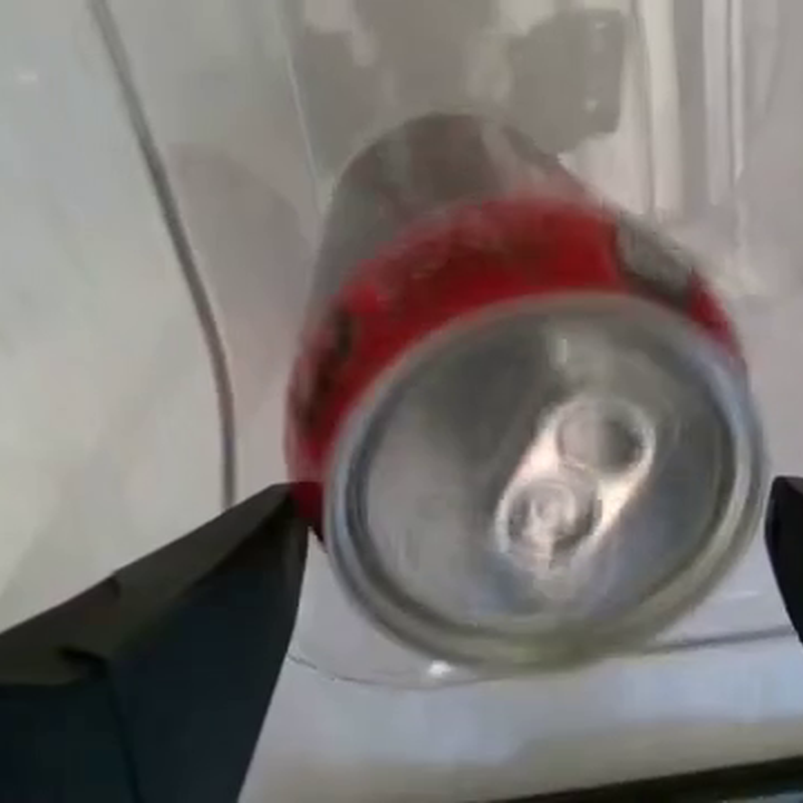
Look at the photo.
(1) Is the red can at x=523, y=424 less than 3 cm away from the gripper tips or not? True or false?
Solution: true
